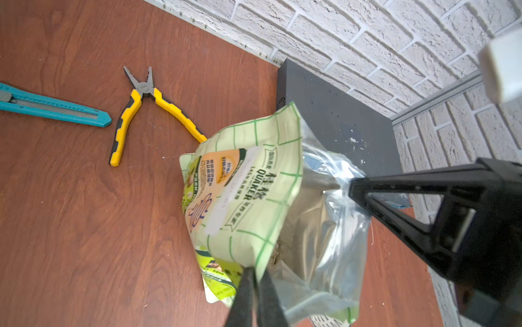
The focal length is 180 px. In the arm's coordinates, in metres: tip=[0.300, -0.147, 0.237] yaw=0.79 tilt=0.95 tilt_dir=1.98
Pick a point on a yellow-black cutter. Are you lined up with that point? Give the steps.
Yellow-black cutter: at (144, 87)
Where the gripper would land if it went straight down: (236, 267)
Offset right in the image ≈ -0.107 m
Offset up in the image ≈ 0.244 m
Image right, in the arm's axes = (cos(yaw), sin(yaw)) = (cos(0.79), sin(0.79)) = (0.704, 0.710)
Image up, in the arm's axes = (-sin(yaw), cos(yaw)) = (-0.710, 0.704)
Move = offset right · image right + offset up · image up = -0.107 · (0.704, 0.710) + 0.244 · (-0.710, 0.704) = (-0.249, 0.096) m
Goal = tip + move = (0.300, -0.147) + (-0.249, 0.096) = (0.051, -0.051) m
Length of the move = √((-0.249)² + 0.096²) = 0.267 m
Lined up (within 0.02 m)? 0.267 ≥ 0.02, so no
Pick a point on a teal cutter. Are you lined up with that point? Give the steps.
Teal cutter: at (46, 108)
Where the gripper would land if it went straight down: (236, 267)
Offset right in the image ≈ -0.208 m
Offset up in the image ≈ 0.174 m
Image right, in the arm's axes = (cos(yaw), sin(yaw)) = (cos(0.79), sin(0.79)) = (0.704, 0.710)
Image up, in the arm's axes = (-sin(yaw), cos(yaw)) = (-0.710, 0.704)
Move = offset right · image right + offset up · image up = -0.208 · (0.704, 0.710) + 0.174 · (-0.710, 0.704) = (-0.270, -0.025) m
Goal = tip + move = (0.300, -0.147) + (-0.270, -0.025) = (0.030, -0.172) m
Length of the move = √((-0.270)² + (-0.025)²) = 0.271 m
Lined up (within 0.02 m)? 0.271 ≥ 0.02, so no
